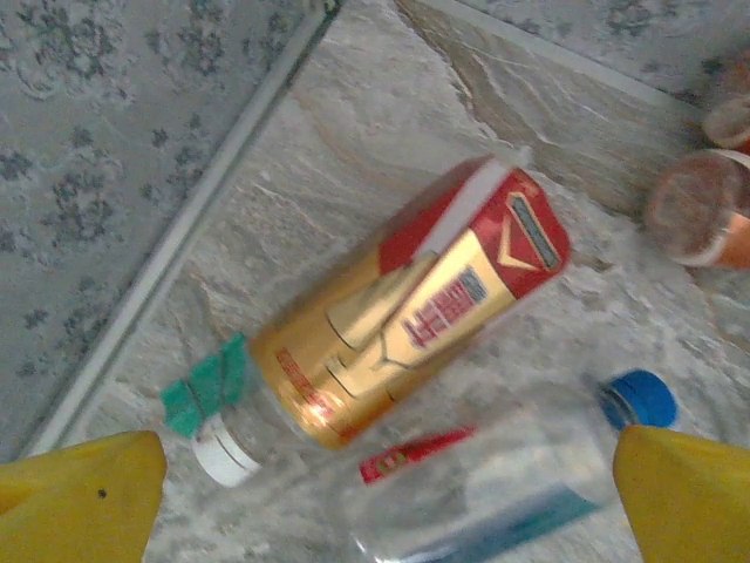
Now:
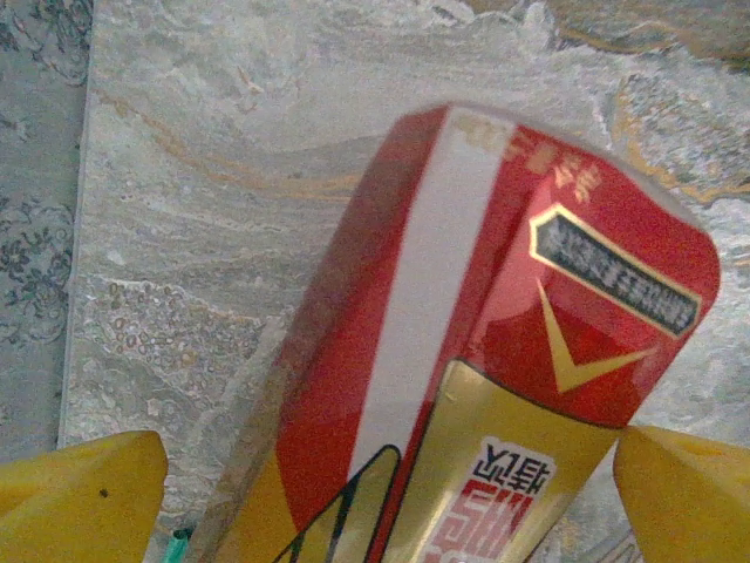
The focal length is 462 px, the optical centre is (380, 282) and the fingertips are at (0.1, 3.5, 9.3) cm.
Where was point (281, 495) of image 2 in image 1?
[372, 262]
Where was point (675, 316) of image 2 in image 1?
[549, 260]
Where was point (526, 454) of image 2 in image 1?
[480, 282]
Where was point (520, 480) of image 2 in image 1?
[474, 294]
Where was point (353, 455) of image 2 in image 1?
[415, 251]
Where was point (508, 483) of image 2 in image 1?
[469, 292]
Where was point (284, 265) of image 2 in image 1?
[358, 214]
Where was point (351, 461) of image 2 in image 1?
[413, 253]
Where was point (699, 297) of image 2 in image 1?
[560, 258]
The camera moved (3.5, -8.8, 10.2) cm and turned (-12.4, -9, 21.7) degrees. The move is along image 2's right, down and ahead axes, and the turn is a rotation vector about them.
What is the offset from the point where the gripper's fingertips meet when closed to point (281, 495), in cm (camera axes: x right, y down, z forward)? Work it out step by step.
In image 1: (372, 262)
Lens distortion: small
Without the rotation = (372, 262) rotated by (12.4, 9, -21.7) degrees = (418, 152)
Disparity in y = 152 - 495 = -343 px
Pixels from centre = 152 - 282 = -130 px
Depth = (focal length * move down - pixels from centre * move ahead) / disparity = (462 * (-8.8) - (-130) * 10.2) / (-343) = (-4065.6 - (-1326)) / (-343) = -2739.6 / (-343) = 8.0 cm
Right of the camera = (x - centre x) * depth / focal length = (281 - 380) * 8.0 / 462 = -1.7 cm
Down from the camera = (y - centre y) * depth / focal length = (495 - 282) * 8.0 / 462 = 3.7 cm
Offset = (right, down, depth) - fingertips = (-1.7, 3.7, 8.0) - (0.1, 3.5, 9.3) = (-1.8, 0.2, -1.3) cm
Between the fingers? yes
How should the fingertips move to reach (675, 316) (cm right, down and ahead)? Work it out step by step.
In image 1: (549, 260)
Lens distortion: small
Without the rotation = (549, 260) rotated by (12.4, 9, -21.7) degrees = (603, 69)
Disparity in y = 69 - 316 = -247 px
Pixels from centre = 69 - 282 = -213 px
Depth = (focal length * move down - pixels from centre * move ahead) / disparity = (462 * (-8.8) - (-213) * 10.2) / (-247) = (-4065.6 - (-2172.6)) / (-247) = -1893 / (-247) = 7.7 cm
Right of the camera = (x - centre x) * depth / focal length = (675 - 380) * 7.7 / 462 = 4.9 cm
Down from the camera = (y - centre y) * depth / focal length = (316 - 282) * 7.7 / 462 = 0.6 cm
Offset = (right, down, depth) - fingertips = (4.9, 0.6, 7.7) - (0.1, 3.5, 9.3) = (4.8, -2.9, -1.6) cm
Between the fingers? no
